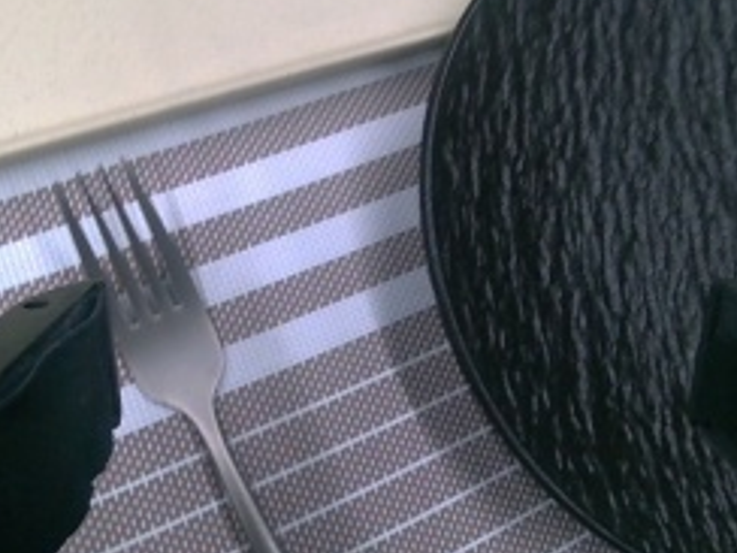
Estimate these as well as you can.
Q1. By what amount is the plate at (672, 206) deeper than the fork at (158, 324)? [centimetres]
A1. 3.3

Q2. Looking at this photo, what's the depth of pixel (463, 439)? [centimetres]
A2. 18.3

Q3. How far does the fork at (158, 324) sit from pixel (264, 1)? [centimetres]
A3. 9.9

